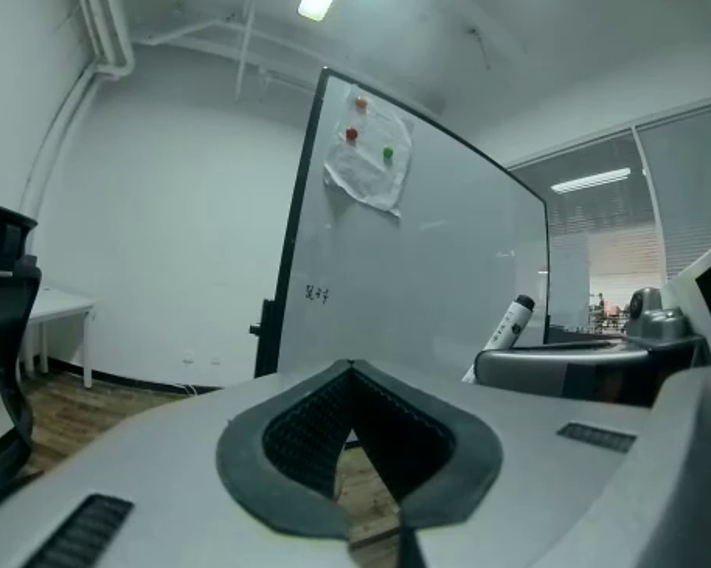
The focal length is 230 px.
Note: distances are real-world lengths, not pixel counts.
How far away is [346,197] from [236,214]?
1.807 meters

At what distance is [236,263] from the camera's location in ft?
6.322

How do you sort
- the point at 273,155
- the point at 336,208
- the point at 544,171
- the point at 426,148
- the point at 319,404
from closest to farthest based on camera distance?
the point at 319,404 → the point at 336,208 → the point at 426,148 → the point at 544,171 → the point at 273,155

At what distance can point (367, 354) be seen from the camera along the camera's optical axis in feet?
1.661

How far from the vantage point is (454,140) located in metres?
0.632

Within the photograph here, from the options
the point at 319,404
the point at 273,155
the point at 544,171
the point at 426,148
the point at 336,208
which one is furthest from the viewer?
the point at 273,155

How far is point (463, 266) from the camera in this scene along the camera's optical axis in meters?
0.644

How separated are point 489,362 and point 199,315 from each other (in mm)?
2214

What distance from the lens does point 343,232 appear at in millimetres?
472

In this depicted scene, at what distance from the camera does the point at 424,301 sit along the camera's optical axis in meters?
0.576

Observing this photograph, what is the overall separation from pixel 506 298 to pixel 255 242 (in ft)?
6.359

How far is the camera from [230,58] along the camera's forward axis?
160.1 cm

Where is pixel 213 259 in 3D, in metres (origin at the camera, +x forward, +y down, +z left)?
(1.834, -0.181, 1.226)

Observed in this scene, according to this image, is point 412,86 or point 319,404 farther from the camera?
point 412,86

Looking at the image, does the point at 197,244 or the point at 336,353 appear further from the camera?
the point at 197,244

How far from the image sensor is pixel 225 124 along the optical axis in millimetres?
1745

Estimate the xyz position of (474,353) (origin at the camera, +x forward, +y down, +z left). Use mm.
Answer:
(680, 221, -364)

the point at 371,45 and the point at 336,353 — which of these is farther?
the point at 371,45

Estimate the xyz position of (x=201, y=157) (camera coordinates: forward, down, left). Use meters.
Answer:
(1.680, -1.099, 1.403)

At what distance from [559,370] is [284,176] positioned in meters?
2.372

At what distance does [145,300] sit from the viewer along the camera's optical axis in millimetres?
1588

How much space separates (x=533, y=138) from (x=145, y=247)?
11.585ft

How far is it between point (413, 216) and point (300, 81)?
8.387 feet
